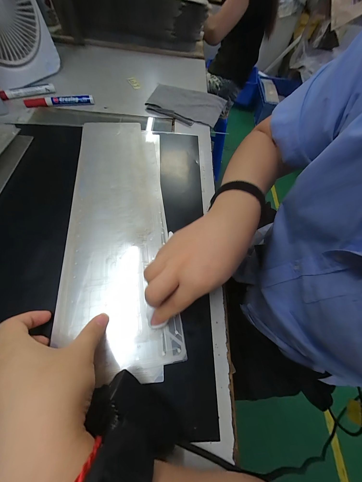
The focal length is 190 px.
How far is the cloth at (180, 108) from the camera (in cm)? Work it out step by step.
Edges: (147, 99), (221, 112)
Real span: about 18.2 cm
Apparent span = sqrt((221 - 147)^2 + (112 - 99)^2) = 75 px
Depth = focal length * real span / apparent span = 190 * 18.2 / 75 = 46.1 cm
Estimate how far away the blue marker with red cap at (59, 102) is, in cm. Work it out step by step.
Edges: (23, 103), (93, 99)
Real span: about 15.2 cm
Apparent span = sqrt((93 - 23)^2 + (103 - 99)^2) = 70 px
Depth = focal length * real span / apparent span = 190 * 15.2 / 70 = 41.3 cm
